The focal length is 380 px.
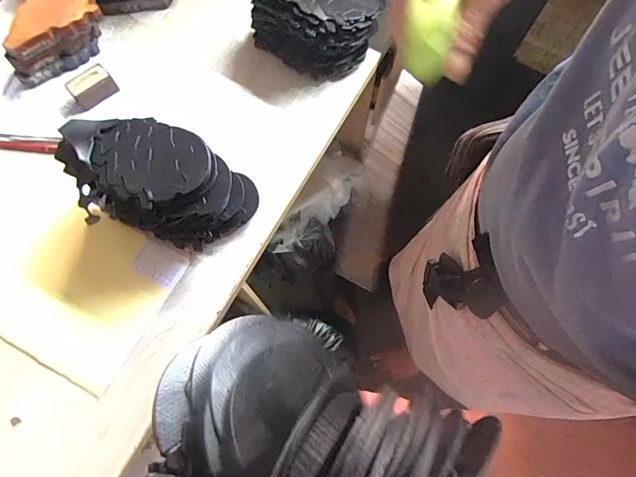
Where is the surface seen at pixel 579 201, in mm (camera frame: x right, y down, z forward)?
(157, -22, 227)

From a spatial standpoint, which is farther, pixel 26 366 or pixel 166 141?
pixel 26 366

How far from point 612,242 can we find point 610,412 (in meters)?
0.220

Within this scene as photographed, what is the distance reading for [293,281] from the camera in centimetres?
119.5

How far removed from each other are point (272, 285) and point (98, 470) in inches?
29.51

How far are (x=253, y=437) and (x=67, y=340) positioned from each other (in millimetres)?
433

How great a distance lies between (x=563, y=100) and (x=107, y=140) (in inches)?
17.67

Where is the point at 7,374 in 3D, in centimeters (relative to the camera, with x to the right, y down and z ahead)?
(-39.7, 17.3, 48.5)

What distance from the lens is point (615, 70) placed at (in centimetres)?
22.2

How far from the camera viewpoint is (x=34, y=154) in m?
0.600

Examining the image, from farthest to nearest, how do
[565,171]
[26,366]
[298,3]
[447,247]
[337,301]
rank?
1. [337,301]
2. [298,3]
3. [26,366]
4. [447,247]
5. [565,171]

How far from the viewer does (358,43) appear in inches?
23.14

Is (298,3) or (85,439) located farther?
(298,3)

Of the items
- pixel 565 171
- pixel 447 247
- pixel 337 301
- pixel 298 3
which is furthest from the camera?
pixel 337 301

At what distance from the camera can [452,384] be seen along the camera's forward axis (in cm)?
59.4

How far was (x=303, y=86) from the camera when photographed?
0.635 meters

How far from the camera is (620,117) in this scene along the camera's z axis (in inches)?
7.78

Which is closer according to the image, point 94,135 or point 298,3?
point 94,135

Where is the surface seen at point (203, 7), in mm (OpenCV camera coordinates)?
(-214, -434, 712)

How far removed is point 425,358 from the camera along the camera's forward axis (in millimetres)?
655

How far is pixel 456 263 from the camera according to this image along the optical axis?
1.341ft

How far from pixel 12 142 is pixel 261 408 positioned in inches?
25.86

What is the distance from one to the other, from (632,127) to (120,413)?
56.1 cm
